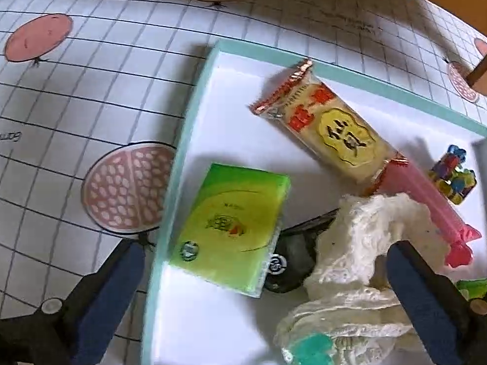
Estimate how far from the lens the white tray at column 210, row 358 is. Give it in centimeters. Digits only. 14.4
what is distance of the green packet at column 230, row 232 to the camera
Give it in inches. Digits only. 6.0
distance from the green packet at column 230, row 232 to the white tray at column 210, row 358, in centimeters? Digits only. 7.8
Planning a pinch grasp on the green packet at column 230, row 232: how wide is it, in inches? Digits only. 1.9
